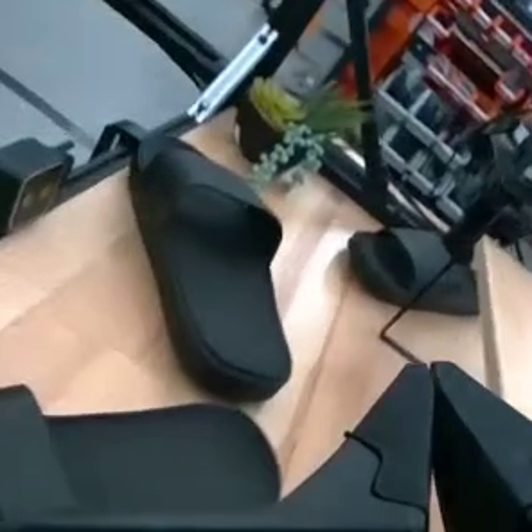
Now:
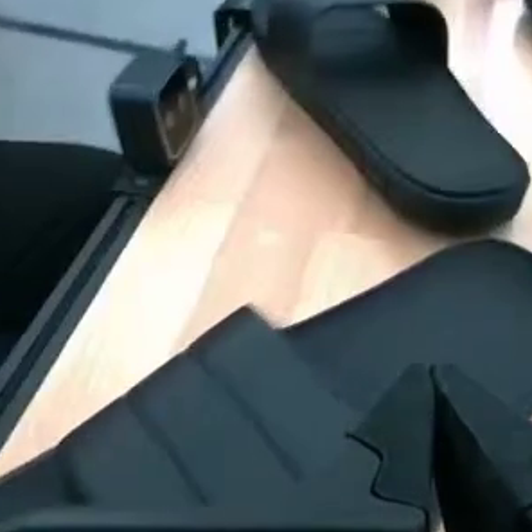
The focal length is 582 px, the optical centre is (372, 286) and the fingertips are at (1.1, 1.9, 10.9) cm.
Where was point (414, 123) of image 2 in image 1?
[224, 295]
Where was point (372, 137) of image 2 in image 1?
[187, 291]
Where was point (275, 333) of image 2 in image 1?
[42, 418]
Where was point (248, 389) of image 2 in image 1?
out of view
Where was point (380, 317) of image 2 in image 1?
[128, 439]
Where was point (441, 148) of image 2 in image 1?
[235, 324]
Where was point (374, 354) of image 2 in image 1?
[108, 466]
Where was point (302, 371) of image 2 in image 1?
[51, 460]
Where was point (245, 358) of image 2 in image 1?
[3, 429]
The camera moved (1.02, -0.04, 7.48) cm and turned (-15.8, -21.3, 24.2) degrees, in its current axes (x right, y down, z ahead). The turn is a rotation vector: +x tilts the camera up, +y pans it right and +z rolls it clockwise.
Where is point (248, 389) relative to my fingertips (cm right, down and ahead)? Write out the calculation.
Same point in image 1: out of view, so can't triangulate
Estimated depth ≈ 18.2 cm
Right of the camera = (x - centre x) · depth / focal length = (248 - 372) · 18.2 / 582 = -3.9 cm
Down from the camera = (y - centre y) · depth / focal length = (389 - 286) · 18.2 / 582 = 3.2 cm
From the fingertips = (right, down, depth) - fingertips = (-3.9, 3.2, 18.2) - (1.1, 1.9, 10.9) = (-5.0, 1.3, 7.3) cm
Between the fingers? no
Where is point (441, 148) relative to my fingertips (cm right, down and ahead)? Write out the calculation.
Same point in image 1: (235, 324)
Lens distortion: small
With the camera's turn undone = (235, 324) rotated by (15.8, 21.3, -24.2) degrees = (442, 173)
Shift in y = 173 - 148 = 25 px
Pixels from centre = 173 - 286 = -113 px
Depth = (focal length · move down - pixels from centre · move ahead) / shift = (582 · (-0.04) - (-113) · 7.48) / 25 = (-23.28 - (-845.24)) / 25 = 821.96 / 25 = 32.9 cm
Right of the camera = (x - centre x) · depth / focal length = (441 - 372) · 32.9 / 582 = 3.9 cm
Down from the camera = (y - centre y) · depth / focal length = (148 - 286) · 32.9 / 582 = -7.8 cm
From the fingertips = (right, down, depth) - fingertips = (3.9, -7.8, 32.9) - (1.1, 1.9, 10.9) = (2.8, -9.7, 22.0) cm
Between the fingers? no
